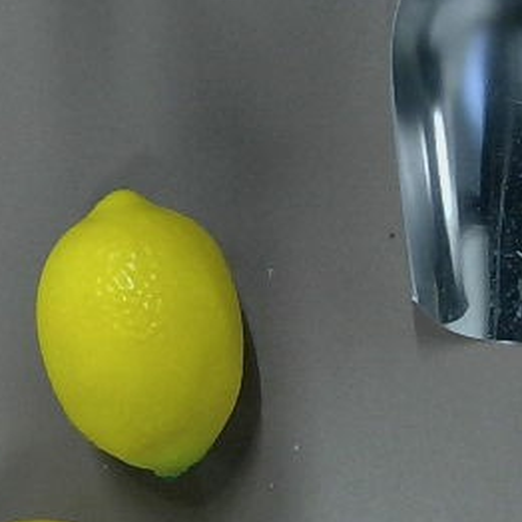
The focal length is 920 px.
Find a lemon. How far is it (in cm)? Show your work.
Pixel: (138, 317)
Endpoints: (92, 439), (191, 219)
Size in the image = √((191 - 92)² + (439 - 219)²) = 241 px
Real size ≈ 7.6 cm
Depth = focal length × real size / size in the image = 920 × 7.6 / 241 = 29.0 cm
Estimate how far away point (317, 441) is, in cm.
33.3
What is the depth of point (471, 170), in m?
0.302
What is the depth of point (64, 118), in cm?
34.4
